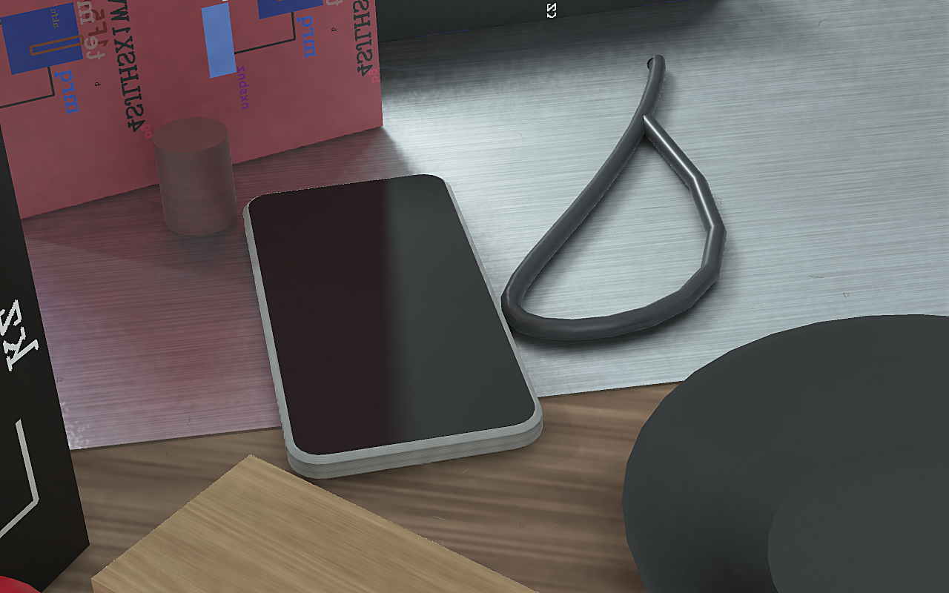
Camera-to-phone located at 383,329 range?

476 mm

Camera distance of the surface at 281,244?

517 mm

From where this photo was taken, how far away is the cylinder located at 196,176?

527 mm

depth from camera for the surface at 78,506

404 mm

